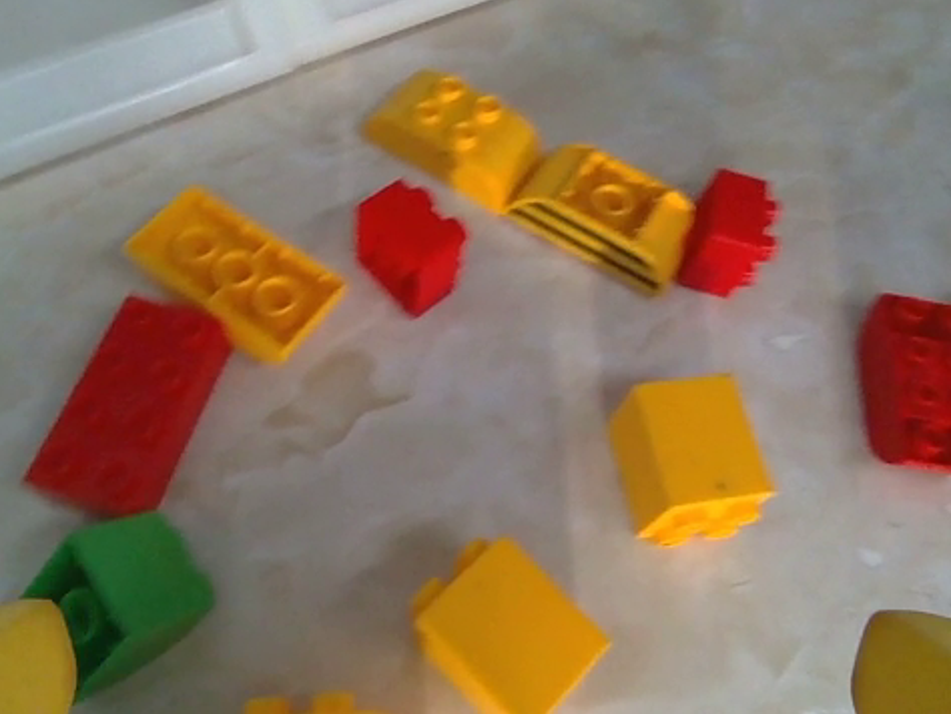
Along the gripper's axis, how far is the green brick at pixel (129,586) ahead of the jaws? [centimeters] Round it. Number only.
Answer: 8
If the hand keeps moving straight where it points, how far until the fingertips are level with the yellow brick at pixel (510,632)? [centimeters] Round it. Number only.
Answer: 8
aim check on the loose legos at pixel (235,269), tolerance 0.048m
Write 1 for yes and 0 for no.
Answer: 0
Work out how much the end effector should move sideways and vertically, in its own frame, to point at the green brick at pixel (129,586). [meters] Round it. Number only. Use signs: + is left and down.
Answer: [0.08, 0.06]
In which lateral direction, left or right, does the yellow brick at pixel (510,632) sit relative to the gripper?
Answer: right
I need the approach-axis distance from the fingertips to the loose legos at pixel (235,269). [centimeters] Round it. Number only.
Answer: 17
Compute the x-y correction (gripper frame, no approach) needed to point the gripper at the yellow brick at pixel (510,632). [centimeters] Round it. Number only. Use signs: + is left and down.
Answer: [-1, 7]
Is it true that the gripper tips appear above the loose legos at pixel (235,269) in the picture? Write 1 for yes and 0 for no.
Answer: 0
